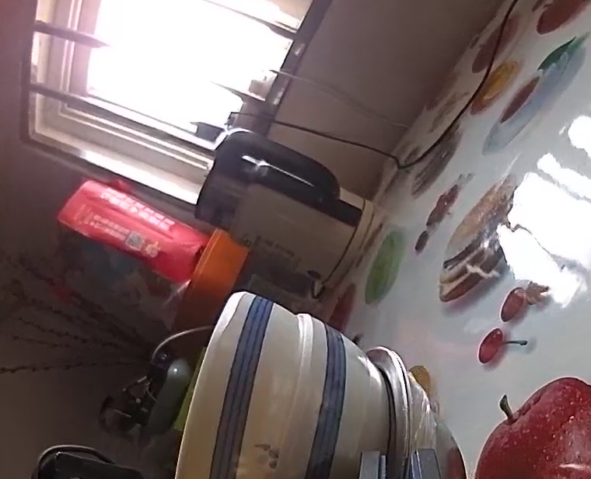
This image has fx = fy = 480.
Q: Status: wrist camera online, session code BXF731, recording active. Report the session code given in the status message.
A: The session code is BXF731.
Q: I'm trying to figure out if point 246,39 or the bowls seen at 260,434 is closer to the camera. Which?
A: The bowls seen at 260,434.
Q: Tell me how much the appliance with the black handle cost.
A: I can't tell what the appliance cost from the photo.
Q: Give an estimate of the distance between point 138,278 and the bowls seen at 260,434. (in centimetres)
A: Around 84.5 cm.
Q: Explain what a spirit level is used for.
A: A spirit level is used to check whether a surface is perfectly horizontal or vertical.
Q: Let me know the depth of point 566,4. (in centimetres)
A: Around 33.9 cm.
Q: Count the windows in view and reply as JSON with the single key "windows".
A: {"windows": 1}
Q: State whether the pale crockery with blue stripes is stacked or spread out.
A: Stacked together
